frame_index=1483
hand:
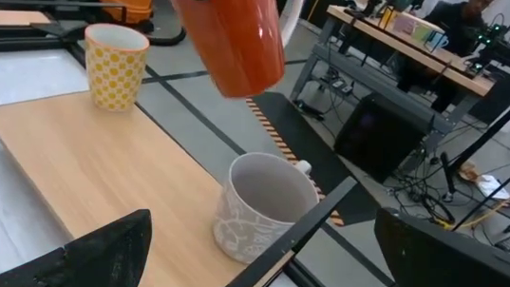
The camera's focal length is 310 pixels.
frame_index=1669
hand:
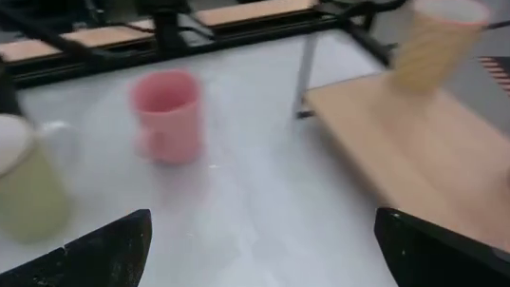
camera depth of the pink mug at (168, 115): 34 centimetres
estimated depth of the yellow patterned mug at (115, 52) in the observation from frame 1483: 40 centimetres
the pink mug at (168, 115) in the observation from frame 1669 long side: 12 centimetres
